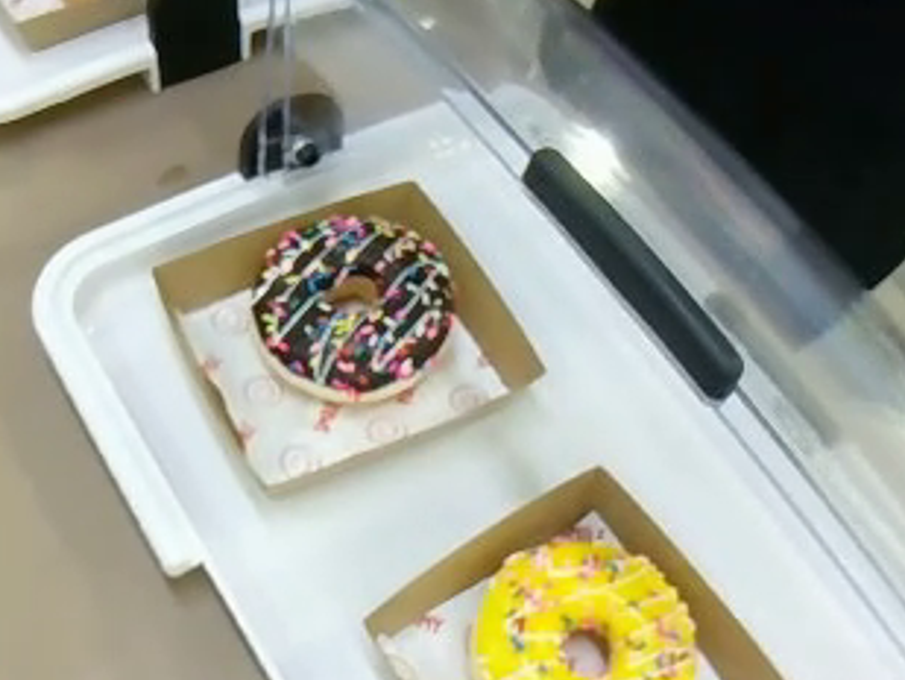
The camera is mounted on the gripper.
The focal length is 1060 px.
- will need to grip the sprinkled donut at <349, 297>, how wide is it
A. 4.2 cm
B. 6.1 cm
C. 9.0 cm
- C. 9.0 cm
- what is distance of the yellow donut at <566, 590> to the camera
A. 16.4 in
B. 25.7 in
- A. 16.4 in
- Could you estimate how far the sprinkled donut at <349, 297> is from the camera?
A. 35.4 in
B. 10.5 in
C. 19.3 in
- C. 19.3 in
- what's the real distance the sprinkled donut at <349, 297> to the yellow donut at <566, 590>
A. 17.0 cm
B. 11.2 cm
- A. 17.0 cm
